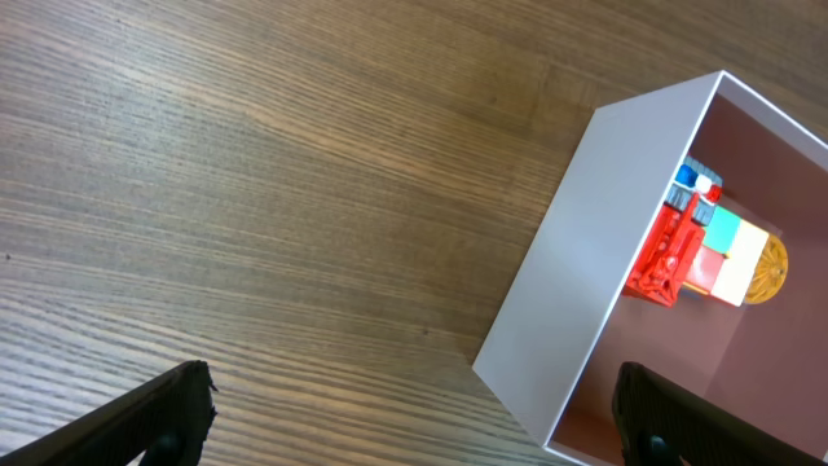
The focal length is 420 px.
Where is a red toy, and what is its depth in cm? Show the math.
Position in the image: (677, 234)
Opposite edges: (647, 300), (695, 193)
Span in the image = √((695 − 647)² + (300 − 193)²) = 117 px
Physical span ≈ 5.9 cm
Depth = focal length × physical span ÷ span in the image = 420 × 5.9 ÷ 117 = 21.2 cm
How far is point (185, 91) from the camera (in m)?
0.224
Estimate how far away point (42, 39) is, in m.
0.208
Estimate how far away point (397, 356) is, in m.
0.263
